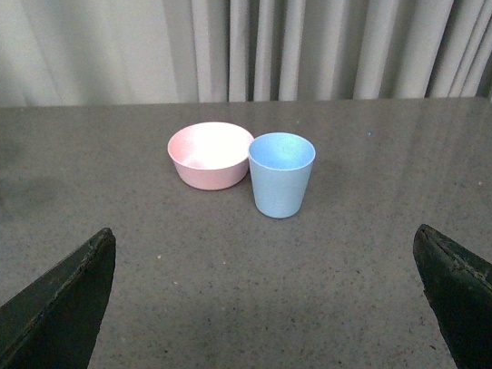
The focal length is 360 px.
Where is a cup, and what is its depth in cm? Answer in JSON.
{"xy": [282, 156], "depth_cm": 45.6}
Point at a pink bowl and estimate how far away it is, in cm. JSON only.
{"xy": [208, 151], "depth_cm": 55.1}
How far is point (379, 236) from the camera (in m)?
0.41
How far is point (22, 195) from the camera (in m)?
0.48
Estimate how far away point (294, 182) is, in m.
0.40
